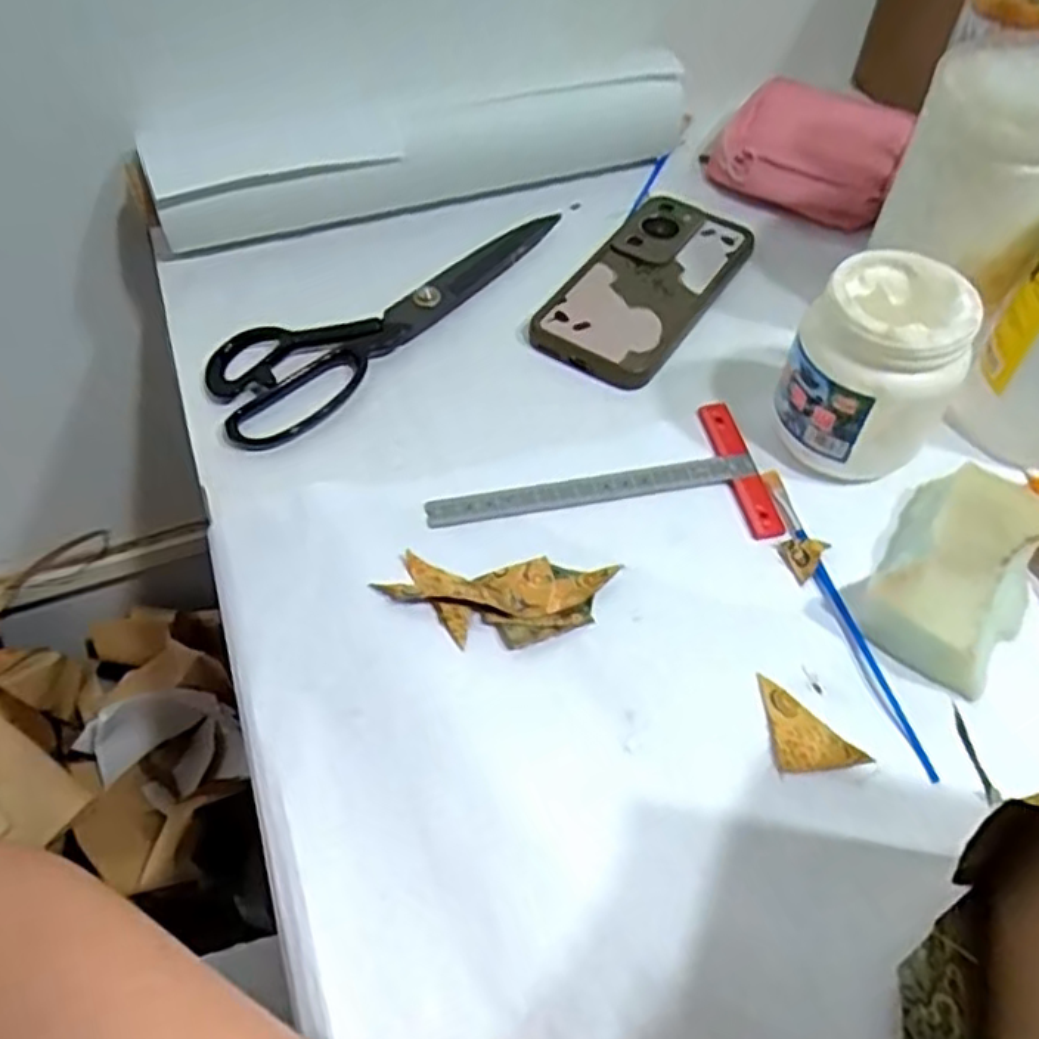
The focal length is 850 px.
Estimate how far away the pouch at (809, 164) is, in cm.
57.8
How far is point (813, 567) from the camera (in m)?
0.387
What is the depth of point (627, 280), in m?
0.514
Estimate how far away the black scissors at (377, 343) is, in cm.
50.1
